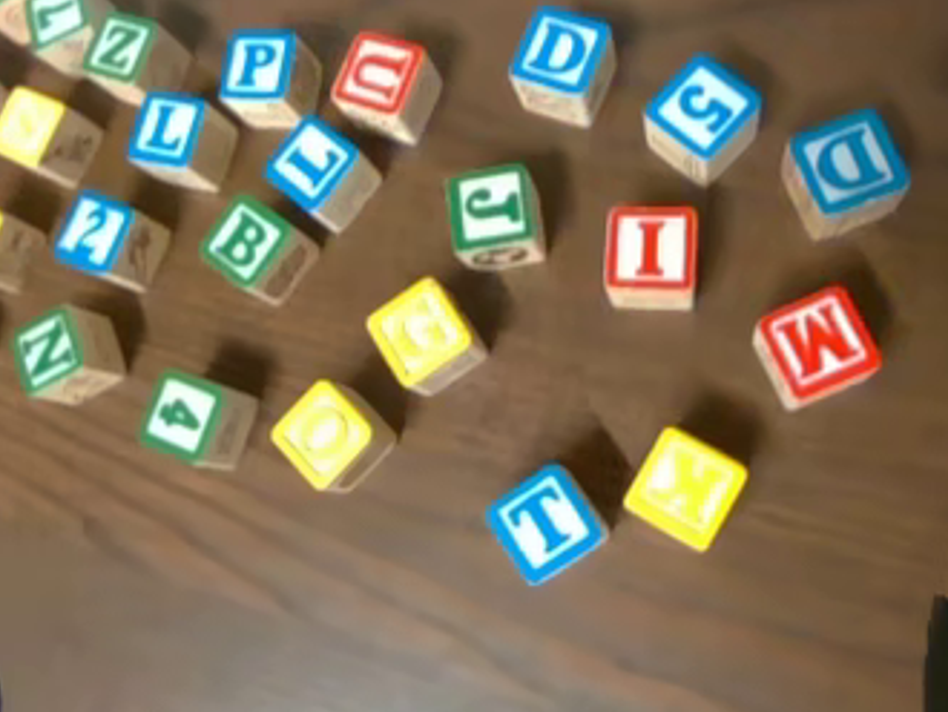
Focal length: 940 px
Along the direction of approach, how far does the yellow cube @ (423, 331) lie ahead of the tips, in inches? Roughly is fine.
9
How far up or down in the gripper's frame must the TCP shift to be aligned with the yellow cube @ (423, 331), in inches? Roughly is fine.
down: 3
